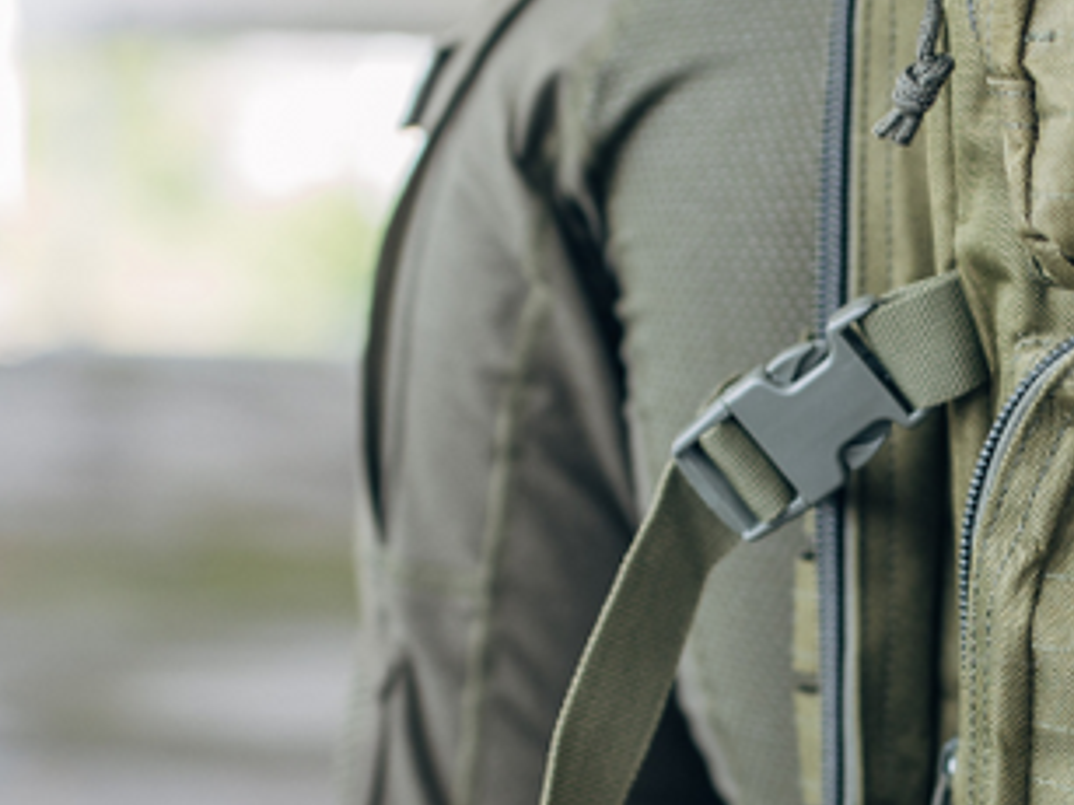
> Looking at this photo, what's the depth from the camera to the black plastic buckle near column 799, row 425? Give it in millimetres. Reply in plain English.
The distance from the camera to the black plastic buckle near column 799, row 425 is 787 millimetres.
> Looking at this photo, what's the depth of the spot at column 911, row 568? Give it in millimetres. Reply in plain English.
The distance from the camera to the spot at column 911, row 568 is 813 millimetres.
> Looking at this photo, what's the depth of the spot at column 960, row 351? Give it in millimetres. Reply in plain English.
The distance from the camera to the spot at column 960, row 351 is 787 millimetres.
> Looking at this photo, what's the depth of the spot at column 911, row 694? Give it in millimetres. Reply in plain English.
The distance from the camera to the spot at column 911, row 694 is 817 millimetres.
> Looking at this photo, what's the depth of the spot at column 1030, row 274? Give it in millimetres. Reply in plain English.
The distance from the camera to the spot at column 1030, row 274 is 780 millimetres.
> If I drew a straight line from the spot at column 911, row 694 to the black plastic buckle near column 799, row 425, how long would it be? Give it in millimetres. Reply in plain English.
The distance of the spot at column 911, row 694 from the black plastic buckle near column 799, row 425 is about 77 millimetres.
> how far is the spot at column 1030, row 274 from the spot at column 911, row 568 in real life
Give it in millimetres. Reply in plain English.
Taking depth into account, the spot at column 911, row 568 and the spot at column 1030, row 274 are 83 millimetres apart.
